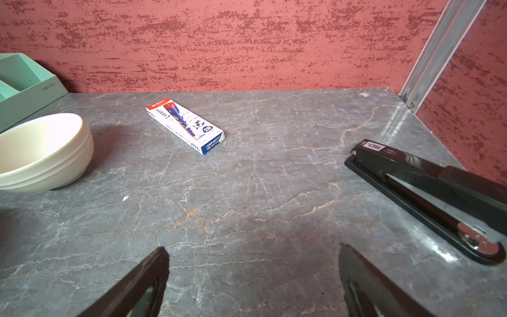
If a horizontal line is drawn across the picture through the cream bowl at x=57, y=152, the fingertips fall below it.
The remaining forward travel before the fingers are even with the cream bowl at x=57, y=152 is 12.3 cm.
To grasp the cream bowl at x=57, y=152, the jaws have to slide left.
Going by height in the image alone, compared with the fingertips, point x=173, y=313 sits lower.
